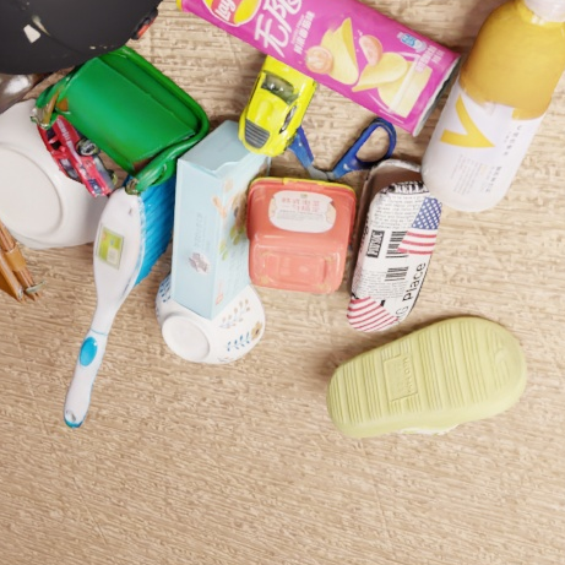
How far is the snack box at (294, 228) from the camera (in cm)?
93.6
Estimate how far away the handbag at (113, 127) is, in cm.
96.7
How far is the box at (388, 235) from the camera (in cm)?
92.8
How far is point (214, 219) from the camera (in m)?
0.971
